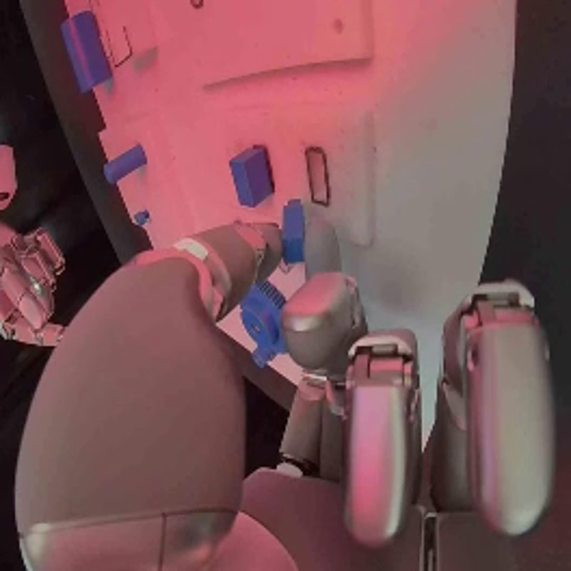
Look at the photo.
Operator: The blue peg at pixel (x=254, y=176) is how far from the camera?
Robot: Approx. 14.8 cm
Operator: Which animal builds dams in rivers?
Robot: The beaver
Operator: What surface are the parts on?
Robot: They are on a pale board or tabletop lit with a pinkish-red glow.
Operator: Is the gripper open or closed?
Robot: The robot hand's thumb and index finger are pinched closed around a small blue piece.
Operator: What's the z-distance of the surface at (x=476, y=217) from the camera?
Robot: Approx. 10.2 cm
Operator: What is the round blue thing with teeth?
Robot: It looks like a blue plastic gear.
